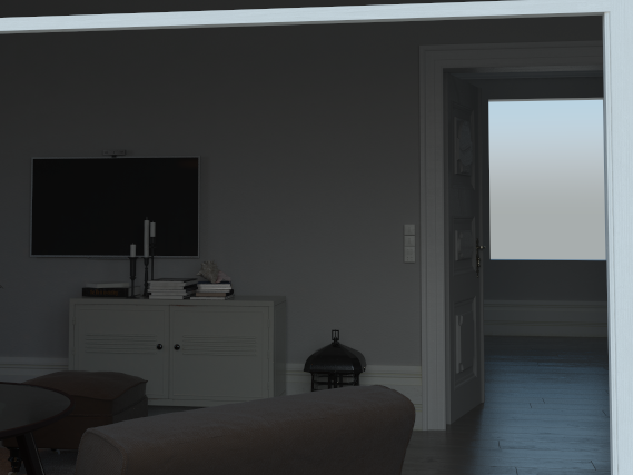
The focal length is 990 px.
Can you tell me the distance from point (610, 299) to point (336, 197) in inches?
182

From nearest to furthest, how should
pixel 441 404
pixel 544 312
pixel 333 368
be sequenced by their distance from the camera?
pixel 333 368 → pixel 441 404 → pixel 544 312

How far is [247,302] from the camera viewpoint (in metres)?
5.34

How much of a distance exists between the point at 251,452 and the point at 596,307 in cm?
857

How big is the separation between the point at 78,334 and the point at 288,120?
1709 mm

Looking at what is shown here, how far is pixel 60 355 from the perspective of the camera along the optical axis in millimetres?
6044

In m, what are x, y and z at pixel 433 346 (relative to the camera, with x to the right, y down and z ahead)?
(0.67, 0.62, 5.70)

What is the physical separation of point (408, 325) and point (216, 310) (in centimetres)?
114

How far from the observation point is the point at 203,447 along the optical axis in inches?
77.7

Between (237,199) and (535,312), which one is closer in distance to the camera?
(237,199)

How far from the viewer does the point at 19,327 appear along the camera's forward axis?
20.0ft

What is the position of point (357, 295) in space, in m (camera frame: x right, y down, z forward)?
(0.24, 0.33, 5.77)

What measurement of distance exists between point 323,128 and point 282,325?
117cm

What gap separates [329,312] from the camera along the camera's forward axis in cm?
580

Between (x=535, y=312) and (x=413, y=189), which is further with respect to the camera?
(x=535, y=312)

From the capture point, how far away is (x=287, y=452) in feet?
6.95

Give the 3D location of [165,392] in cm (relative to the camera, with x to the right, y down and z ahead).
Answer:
(-82, 83, 541)

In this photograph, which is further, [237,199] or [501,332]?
[501,332]

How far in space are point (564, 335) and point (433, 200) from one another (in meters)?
4.96

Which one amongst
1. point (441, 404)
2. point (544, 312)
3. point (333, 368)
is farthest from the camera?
point (544, 312)

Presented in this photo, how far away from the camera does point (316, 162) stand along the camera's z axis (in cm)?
580

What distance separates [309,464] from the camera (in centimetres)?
218

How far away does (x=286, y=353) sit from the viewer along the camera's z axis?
5.84 m
